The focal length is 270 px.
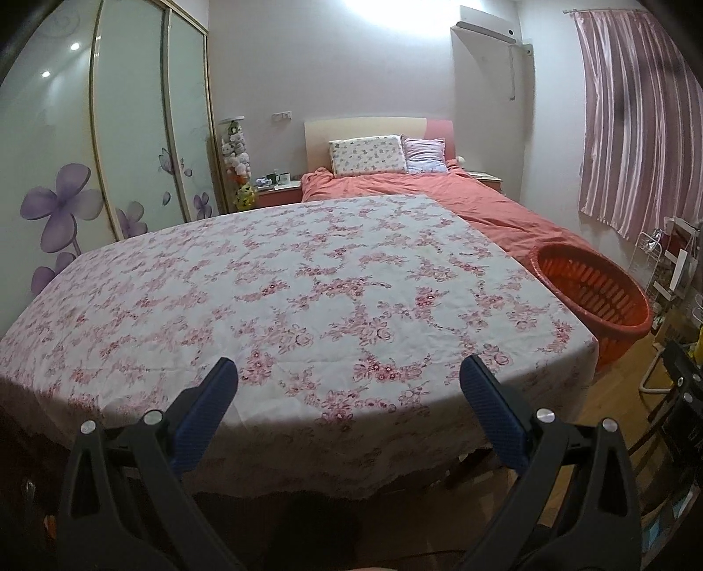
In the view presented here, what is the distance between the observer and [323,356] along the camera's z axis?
0.23 meters

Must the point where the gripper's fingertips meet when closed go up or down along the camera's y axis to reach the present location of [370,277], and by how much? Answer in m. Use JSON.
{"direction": "up", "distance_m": 0.046}

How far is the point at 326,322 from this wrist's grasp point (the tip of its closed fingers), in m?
0.14

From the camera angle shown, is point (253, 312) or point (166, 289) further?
point (166, 289)

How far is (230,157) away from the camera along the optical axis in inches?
78.40

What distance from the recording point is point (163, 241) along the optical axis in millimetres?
517

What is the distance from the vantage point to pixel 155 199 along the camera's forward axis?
3.979 ft

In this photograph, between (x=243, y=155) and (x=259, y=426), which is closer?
(x=259, y=426)

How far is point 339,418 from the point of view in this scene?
175 millimetres

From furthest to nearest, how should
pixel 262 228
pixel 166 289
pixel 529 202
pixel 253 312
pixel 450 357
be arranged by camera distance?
pixel 529 202 → pixel 262 228 → pixel 166 289 → pixel 253 312 → pixel 450 357

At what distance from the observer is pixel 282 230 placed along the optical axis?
0.49m

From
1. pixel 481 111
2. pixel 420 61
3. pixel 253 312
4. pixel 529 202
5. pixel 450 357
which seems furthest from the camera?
pixel 529 202

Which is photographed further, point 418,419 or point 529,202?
point 529,202

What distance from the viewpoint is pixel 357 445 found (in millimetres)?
182

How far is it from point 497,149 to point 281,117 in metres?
2.30

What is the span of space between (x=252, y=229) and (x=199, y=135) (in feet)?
6.38

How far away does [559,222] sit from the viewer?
2.21 metres

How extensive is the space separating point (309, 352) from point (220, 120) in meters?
2.60

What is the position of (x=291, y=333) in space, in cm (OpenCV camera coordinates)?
(-5.7, 4.4, 25.4)

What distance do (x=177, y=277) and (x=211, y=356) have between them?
21.3 cm

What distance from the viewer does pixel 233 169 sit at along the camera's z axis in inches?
81.26

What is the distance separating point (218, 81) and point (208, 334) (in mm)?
2640

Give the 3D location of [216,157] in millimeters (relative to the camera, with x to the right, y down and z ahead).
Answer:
(-1215, -1169, 2036)

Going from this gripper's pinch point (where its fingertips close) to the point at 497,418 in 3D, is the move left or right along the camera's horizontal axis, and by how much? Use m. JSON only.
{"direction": "right", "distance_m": 0.053}

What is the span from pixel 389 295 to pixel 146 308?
0.33m

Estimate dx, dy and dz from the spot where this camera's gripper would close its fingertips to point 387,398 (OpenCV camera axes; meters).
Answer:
(0.027, 0.048, 0.057)

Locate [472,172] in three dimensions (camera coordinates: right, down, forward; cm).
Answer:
(127.7, -120.5, 246.3)
